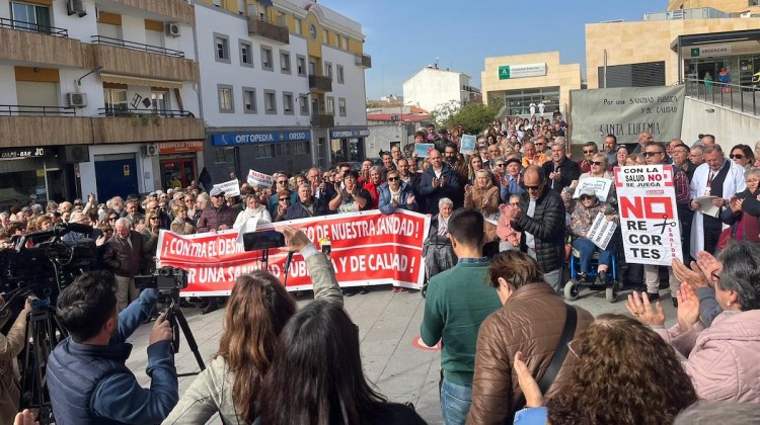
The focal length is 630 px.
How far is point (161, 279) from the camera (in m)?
3.84
